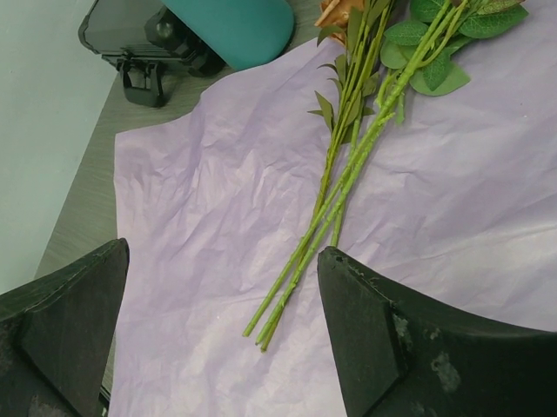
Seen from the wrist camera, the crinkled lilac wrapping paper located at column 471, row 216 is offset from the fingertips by 16.5 cm to the right.
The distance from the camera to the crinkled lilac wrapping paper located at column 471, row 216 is 24.9 cm.
